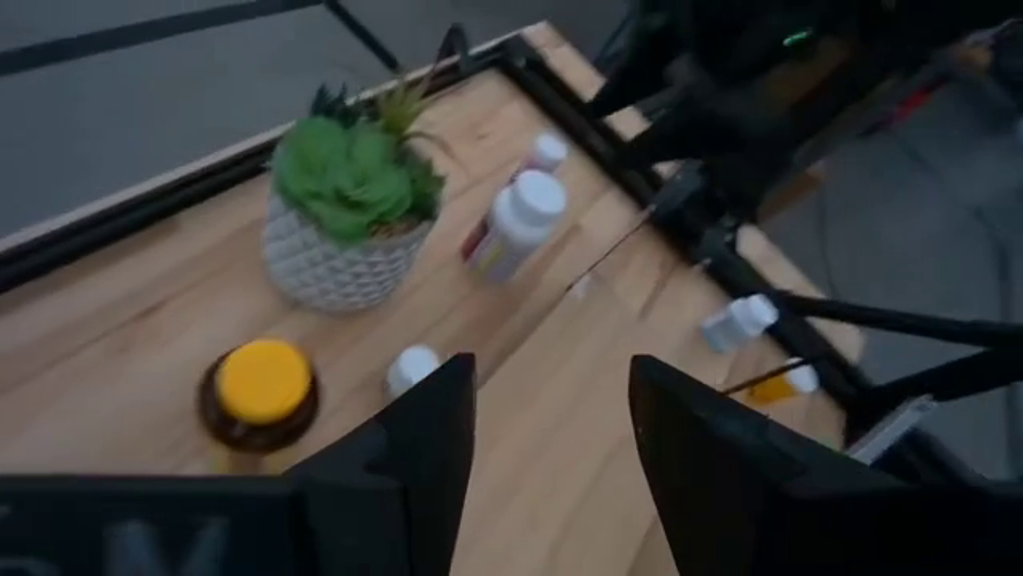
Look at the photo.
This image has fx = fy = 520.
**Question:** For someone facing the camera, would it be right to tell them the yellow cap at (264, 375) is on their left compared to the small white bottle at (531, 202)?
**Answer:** no

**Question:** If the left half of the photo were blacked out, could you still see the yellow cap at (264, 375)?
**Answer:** no

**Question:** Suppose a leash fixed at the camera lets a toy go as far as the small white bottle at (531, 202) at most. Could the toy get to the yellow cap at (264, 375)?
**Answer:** yes

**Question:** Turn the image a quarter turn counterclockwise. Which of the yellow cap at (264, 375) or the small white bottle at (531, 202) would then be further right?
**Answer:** the yellow cap

